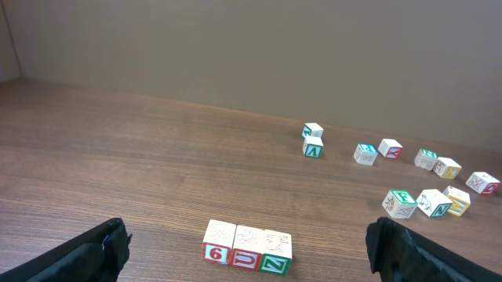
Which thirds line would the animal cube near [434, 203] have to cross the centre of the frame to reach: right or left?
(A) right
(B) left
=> B
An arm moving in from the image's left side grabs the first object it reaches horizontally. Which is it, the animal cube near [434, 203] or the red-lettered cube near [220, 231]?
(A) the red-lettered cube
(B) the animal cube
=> A
